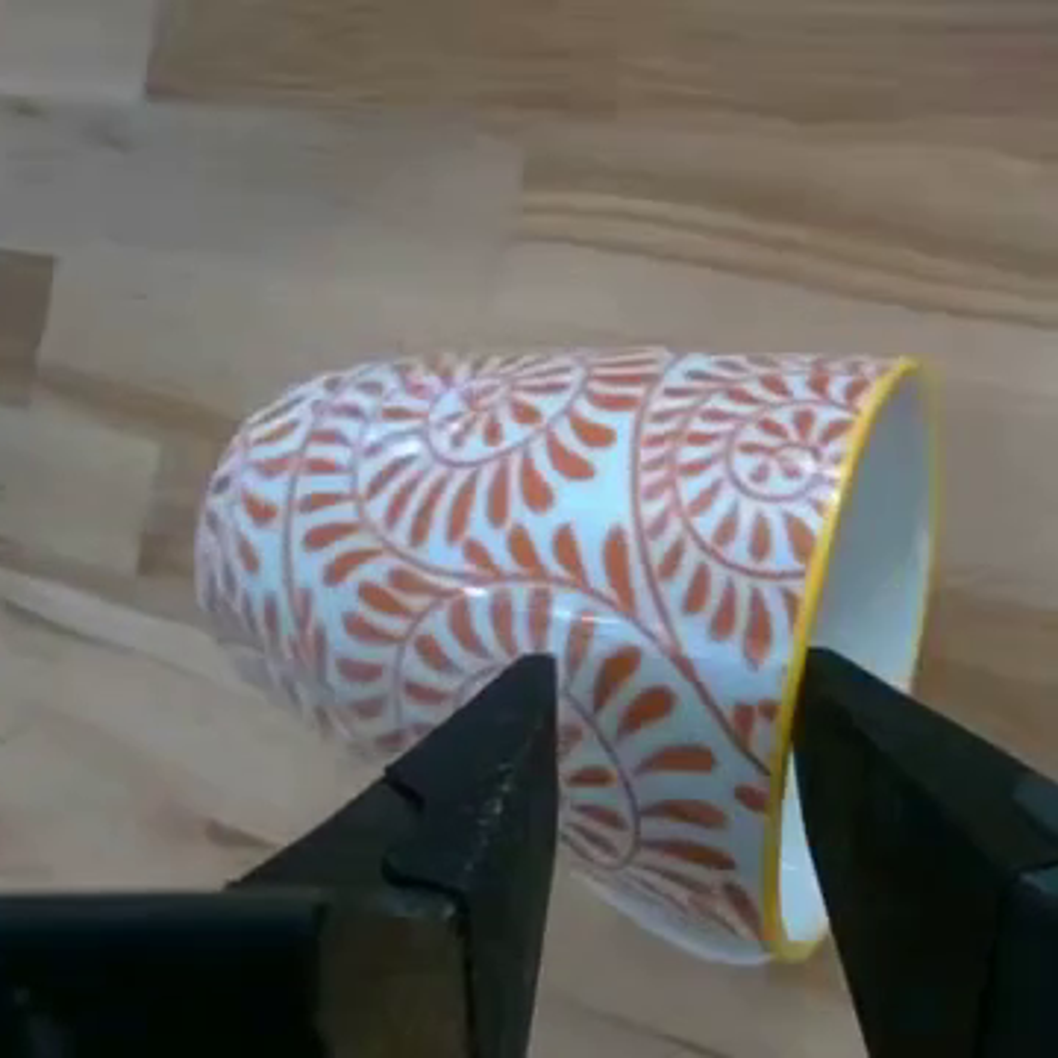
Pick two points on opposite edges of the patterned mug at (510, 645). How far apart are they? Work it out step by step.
Physical span ≈ 11.4 cm
Endpoints: (216, 630), (912, 666)
Span in the image = √((912 − 216)² + (666 − 630)²) = 697 px
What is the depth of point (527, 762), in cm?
7.9
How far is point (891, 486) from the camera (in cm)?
15.2
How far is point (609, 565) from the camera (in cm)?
11.0
